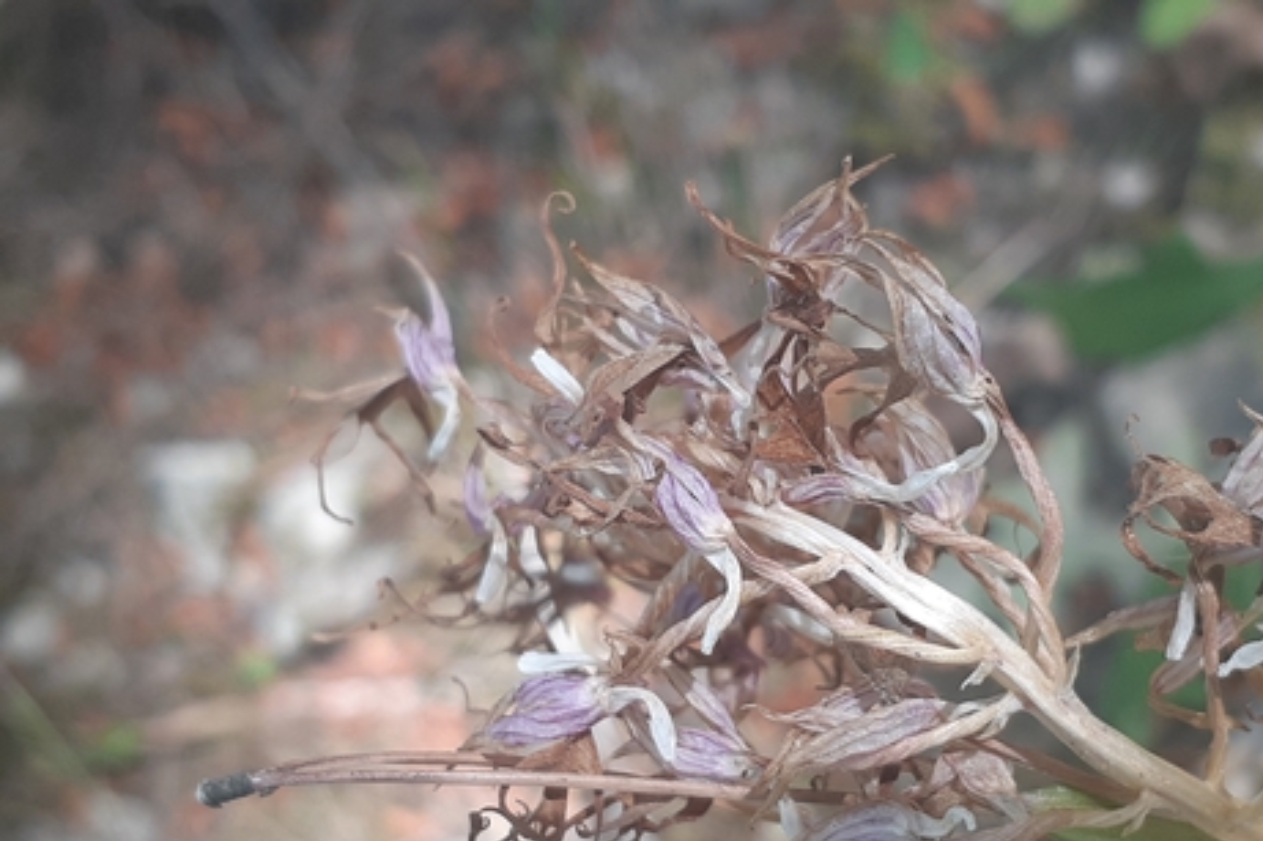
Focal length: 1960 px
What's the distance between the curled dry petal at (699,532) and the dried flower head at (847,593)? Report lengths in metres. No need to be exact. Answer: 0.01 m
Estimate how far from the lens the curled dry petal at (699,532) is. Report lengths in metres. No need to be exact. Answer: 0.11 m
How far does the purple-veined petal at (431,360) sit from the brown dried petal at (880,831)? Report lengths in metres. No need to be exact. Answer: 0.05 m
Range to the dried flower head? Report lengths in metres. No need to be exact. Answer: 0.12 m
